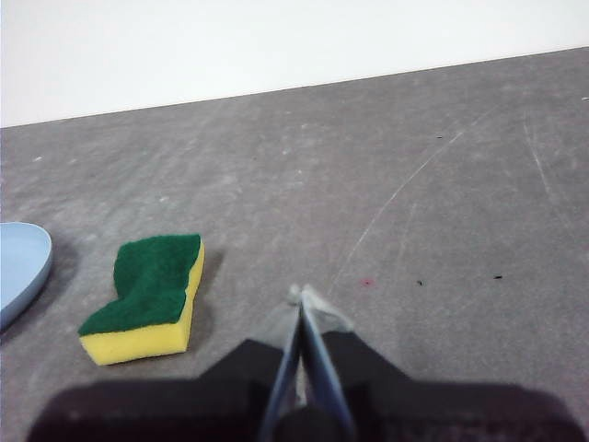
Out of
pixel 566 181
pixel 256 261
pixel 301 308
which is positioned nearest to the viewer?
pixel 301 308

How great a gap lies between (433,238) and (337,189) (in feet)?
0.409

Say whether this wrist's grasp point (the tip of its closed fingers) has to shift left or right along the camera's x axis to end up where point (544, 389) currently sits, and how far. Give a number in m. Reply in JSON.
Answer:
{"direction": "right", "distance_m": 0.128}

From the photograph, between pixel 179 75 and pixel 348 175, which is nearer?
pixel 348 175

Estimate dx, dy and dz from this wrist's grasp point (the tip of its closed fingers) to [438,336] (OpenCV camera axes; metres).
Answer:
(0.085, 0.047, 0.125)

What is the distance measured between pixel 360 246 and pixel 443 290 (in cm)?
7.9

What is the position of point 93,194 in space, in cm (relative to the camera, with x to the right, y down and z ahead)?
(-25.6, -3.1, 51.2)

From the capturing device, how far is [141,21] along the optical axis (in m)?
0.711

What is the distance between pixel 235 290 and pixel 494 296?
0.612ft

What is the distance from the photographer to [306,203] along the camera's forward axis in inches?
16.37

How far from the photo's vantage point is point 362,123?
1.853 feet

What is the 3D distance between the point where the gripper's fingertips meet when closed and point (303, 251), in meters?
0.218

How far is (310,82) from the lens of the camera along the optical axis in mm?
744

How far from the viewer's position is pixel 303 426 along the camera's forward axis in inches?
3.08

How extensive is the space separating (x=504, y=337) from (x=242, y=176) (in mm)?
330

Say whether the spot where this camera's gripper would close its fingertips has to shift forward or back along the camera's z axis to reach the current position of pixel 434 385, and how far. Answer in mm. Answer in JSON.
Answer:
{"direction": "back", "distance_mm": 76}

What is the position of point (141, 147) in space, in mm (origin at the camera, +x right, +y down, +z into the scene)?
(-240, -108, 622)

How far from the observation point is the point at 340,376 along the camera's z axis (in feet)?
0.263

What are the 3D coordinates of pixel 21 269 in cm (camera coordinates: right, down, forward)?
(-26.1, 4.6, 38.7)

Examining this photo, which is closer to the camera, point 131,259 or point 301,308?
point 301,308

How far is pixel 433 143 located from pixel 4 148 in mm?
724

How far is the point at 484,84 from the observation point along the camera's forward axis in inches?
24.01

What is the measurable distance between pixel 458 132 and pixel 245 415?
1.629 feet

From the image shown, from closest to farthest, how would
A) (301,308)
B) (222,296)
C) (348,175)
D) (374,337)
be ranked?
(301,308), (374,337), (222,296), (348,175)

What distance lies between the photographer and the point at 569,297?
267mm

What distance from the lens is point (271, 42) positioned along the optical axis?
71.2 centimetres
